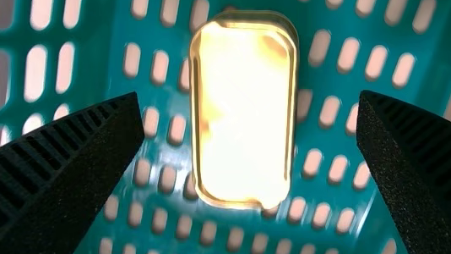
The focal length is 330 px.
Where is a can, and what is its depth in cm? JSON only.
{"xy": [243, 110], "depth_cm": 15.6}
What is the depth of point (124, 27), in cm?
19.2
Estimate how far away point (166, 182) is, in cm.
22.3
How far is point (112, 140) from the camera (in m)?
0.110
